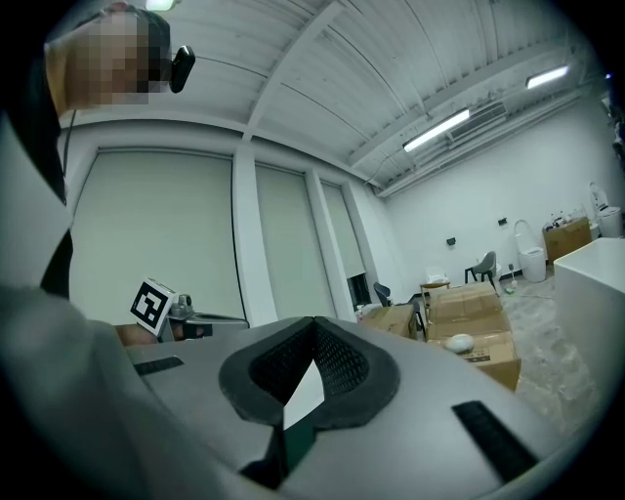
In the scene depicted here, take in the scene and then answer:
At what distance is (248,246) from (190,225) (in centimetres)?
58.7

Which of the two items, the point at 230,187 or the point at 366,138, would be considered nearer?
the point at 230,187

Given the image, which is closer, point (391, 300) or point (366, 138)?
point (391, 300)

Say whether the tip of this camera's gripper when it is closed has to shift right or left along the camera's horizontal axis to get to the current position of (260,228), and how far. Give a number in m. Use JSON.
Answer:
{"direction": "left", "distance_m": 0.477}

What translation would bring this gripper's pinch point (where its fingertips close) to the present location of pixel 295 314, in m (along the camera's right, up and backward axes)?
(-0.168, -0.658, -1.351)

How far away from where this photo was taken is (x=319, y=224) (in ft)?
6.405

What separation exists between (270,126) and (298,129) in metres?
0.387

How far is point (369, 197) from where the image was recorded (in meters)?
3.012

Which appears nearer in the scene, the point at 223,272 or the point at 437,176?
the point at 223,272

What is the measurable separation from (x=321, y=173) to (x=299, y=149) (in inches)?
22.92

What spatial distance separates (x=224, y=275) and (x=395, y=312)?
1.716 meters

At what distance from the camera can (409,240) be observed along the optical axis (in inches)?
124.22

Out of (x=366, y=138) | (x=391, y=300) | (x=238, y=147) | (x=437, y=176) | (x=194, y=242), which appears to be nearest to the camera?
(x=194, y=242)

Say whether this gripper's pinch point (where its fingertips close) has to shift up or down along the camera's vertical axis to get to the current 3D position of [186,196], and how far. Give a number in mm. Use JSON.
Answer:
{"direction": "up", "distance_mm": 534}

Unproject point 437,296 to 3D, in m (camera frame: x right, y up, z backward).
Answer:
(1.116, -0.442, -1.052)

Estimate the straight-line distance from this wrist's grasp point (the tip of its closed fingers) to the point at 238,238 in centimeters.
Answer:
125.7

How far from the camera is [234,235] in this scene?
1.303 meters

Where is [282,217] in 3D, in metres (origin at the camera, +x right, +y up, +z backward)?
(-0.354, 0.359, -1.735)

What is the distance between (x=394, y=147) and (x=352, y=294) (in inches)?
110.37

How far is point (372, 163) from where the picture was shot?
2.669m

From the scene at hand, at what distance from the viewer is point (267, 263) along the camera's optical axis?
145.3 cm

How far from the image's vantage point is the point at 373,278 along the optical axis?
230.8cm

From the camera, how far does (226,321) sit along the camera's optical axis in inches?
8.28

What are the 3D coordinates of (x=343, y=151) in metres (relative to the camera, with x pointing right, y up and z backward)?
(0.540, 1.657, -2.277)

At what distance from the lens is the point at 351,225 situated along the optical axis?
101.22 inches

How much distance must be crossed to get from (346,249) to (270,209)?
1.276 m

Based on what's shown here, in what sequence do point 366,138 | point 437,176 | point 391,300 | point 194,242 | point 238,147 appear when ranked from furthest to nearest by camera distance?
point 437,176 > point 366,138 > point 391,300 > point 238,147 > point 194,242
